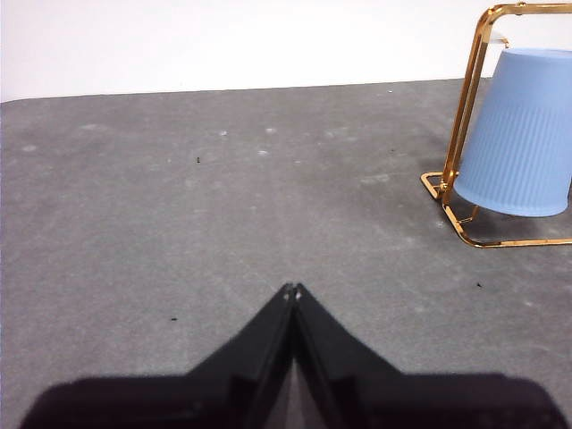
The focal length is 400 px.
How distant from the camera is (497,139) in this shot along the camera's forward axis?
0.959 feet

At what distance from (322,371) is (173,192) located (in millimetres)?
359

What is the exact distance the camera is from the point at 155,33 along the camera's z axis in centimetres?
64.0

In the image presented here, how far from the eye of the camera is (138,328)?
268mm

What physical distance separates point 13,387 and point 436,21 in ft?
2.42

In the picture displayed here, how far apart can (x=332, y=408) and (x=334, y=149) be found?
1.456 ft

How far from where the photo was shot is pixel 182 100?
0.65 meters

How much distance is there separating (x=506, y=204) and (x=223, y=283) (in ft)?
0.71

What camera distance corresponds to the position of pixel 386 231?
1.173 ft

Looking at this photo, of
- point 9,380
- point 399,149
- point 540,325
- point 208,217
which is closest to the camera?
point 9,380

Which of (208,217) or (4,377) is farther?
(208,217)

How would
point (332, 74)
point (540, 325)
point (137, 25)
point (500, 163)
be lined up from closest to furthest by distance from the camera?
point (540, 325) → point (500, 163) → point (137, 25) → point (332, 74)

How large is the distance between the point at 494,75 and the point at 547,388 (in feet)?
0.69

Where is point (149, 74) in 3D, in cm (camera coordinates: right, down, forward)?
(-23.5, -23.1, 67.0)

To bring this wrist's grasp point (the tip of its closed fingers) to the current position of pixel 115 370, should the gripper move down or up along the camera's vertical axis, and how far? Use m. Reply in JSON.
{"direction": "down", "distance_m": 0.065}

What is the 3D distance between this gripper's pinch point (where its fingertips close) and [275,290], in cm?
16.7

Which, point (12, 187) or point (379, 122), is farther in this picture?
point (379, 122)

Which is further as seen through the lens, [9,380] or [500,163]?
[500,163]

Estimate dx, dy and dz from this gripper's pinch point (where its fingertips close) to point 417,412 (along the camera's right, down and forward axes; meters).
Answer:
(0.016, -0.002, -0.081)

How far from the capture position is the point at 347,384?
0.06m

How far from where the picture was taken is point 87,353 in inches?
9.92

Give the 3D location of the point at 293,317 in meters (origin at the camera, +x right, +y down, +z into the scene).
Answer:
(0.000, 0.028, 0.110)

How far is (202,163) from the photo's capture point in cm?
46.8

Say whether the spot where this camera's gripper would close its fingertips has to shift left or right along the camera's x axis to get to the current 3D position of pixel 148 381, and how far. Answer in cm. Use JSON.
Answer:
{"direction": "left", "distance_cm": 2.0}

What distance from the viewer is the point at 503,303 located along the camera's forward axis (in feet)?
0.94

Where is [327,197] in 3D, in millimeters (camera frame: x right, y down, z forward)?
(35, -17, 404)

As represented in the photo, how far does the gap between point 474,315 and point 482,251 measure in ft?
0.25
